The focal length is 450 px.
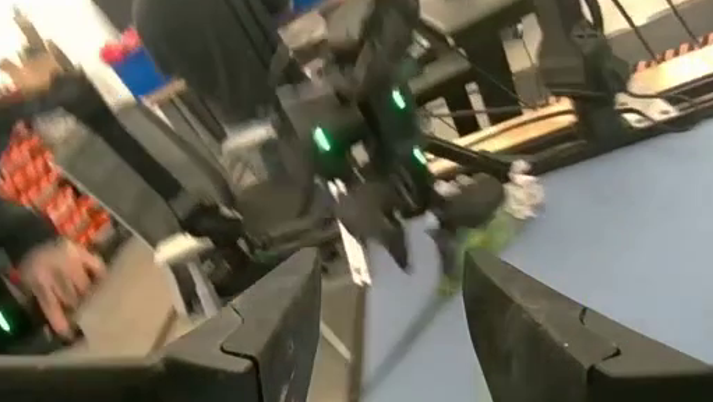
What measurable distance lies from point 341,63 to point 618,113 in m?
0.424

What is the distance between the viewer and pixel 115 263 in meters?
3.507

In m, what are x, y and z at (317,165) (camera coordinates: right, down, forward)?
(-0.035, -0.032, 0.402)

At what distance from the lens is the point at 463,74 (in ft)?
3.071

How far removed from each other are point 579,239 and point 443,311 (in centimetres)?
18.1

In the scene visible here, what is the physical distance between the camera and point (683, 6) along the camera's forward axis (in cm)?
260.4

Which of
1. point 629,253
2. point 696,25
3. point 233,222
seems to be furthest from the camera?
point 696,25

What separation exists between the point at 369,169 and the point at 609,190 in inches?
13.53

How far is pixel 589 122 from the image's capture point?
61.7 cm

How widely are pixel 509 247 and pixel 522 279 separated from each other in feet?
1.678

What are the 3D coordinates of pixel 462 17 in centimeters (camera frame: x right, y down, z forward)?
(21.5, -37.3, 91.0)

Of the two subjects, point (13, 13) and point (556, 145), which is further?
point (13, 13)

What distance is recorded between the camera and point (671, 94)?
636 mm

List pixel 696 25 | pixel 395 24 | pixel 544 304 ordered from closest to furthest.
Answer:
1. pixel 544 304
2. pixel 395 24
3. pixel 696 25

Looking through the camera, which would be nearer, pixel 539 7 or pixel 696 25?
pixel 539 7

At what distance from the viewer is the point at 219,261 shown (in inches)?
31.24

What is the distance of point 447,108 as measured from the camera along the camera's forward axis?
97.5 centimetres

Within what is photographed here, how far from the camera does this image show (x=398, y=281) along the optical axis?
0.614m

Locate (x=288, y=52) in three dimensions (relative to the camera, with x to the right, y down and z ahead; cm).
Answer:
(-8.8, -19.1, 57.4)

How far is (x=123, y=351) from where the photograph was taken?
2462mm

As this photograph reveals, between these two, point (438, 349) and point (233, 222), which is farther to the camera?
point (233, 222)

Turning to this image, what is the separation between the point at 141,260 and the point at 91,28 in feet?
6.491

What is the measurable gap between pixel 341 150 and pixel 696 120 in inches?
19.94
